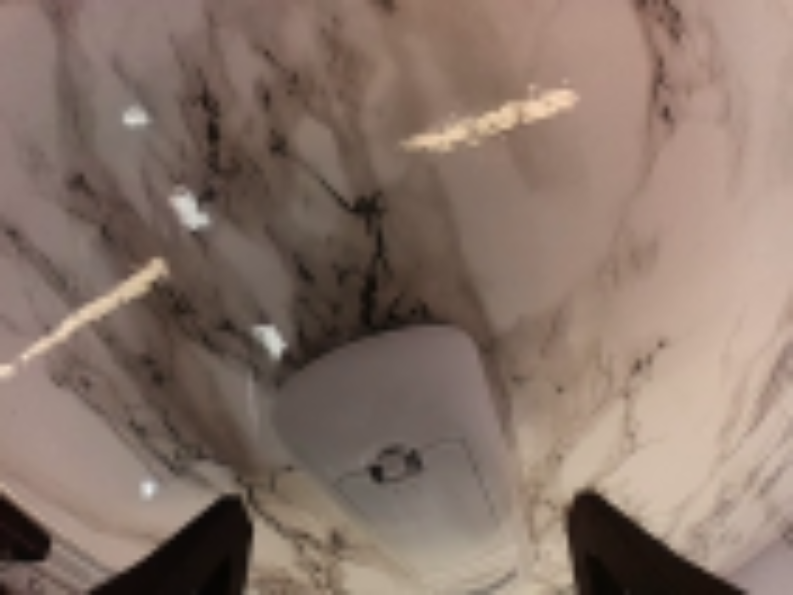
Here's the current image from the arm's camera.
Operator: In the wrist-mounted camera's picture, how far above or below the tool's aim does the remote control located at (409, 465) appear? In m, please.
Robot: 0.027m up
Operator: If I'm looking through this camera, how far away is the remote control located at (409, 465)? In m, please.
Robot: 0.077m
